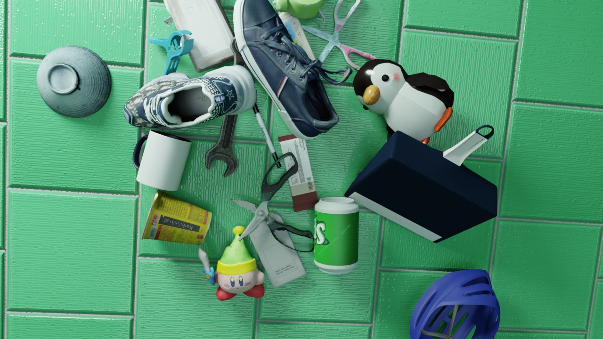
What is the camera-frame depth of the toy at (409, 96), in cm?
83.4
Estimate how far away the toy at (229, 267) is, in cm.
86.3
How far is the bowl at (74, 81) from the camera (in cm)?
79.9
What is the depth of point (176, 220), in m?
0.782
